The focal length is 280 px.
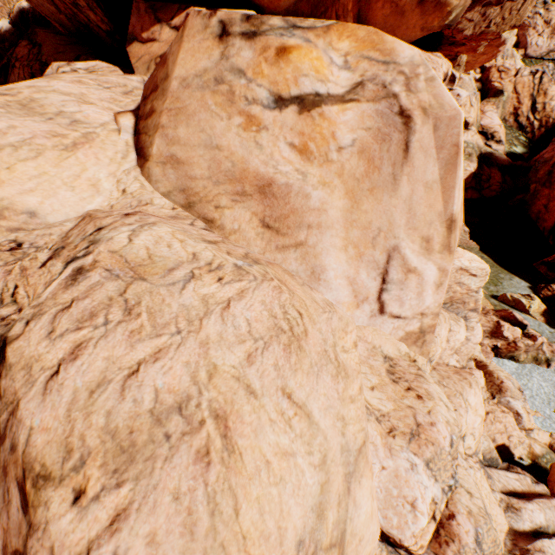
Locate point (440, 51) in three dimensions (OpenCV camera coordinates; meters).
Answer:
(14.88, -20.57, 25.27)

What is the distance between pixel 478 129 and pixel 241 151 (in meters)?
41.1

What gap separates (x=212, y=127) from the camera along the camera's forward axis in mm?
4664

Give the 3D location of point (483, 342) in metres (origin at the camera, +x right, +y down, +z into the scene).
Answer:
(10.29, 3.27, 13.86)

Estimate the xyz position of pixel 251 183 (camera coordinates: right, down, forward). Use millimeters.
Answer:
(-436, -1604, 4730)

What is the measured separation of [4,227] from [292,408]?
462cm

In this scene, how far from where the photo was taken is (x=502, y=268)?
20109mm

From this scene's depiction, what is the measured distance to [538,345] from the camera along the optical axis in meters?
13.9

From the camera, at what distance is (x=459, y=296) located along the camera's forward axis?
10430 mm

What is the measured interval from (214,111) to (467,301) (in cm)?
1079

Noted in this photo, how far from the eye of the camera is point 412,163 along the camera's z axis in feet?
14.2

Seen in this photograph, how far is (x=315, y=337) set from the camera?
2982 mm

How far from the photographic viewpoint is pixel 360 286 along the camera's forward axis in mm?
4555

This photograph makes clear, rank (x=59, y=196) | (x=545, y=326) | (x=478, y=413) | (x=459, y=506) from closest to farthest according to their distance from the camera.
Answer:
(x=459, y=506) < (x=59, y=196) < (x=478, y=413) < (x=545, y=326)

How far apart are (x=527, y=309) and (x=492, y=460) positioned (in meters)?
14.4

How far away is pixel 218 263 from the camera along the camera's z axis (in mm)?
3301

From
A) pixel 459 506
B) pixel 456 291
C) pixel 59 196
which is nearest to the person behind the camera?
pixel 459 506

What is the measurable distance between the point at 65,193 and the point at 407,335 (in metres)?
6.07

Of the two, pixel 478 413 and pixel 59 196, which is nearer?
pixel 59 196

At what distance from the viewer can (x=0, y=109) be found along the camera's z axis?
15.7 ft

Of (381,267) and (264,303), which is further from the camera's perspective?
(381,267)

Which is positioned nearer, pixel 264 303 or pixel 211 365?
pixel 211 365

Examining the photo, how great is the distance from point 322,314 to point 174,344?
1.62 metres
